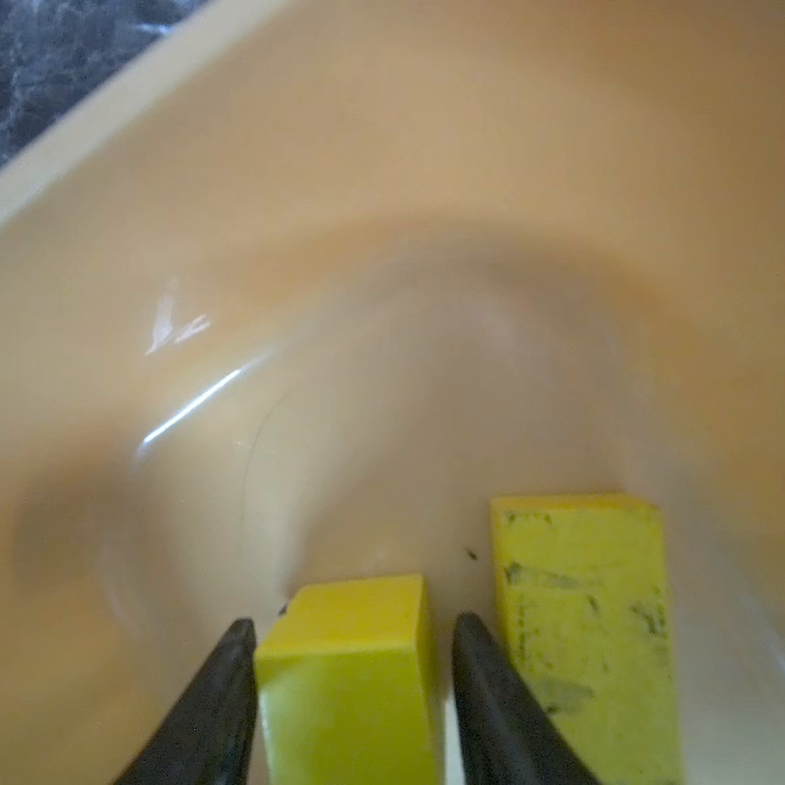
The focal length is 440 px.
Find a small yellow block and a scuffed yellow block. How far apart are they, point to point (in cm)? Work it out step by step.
Small yellow block: pixel (345, 679), depth ≈ 7.6 cm
Scuffed yellow block: pixel (583, 611), depth ≈ 8.4 cm
Gap across the image ≈ 4.6 cm
Depth gap = 8.4 − 7.6 = 0.8 cm
Distance = √(gap across the image² + depth gap²) = √(4.6² + 0.8²) = 4.7 cm
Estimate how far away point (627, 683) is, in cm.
8.2
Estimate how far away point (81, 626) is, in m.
0.10
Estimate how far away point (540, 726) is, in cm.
6.5
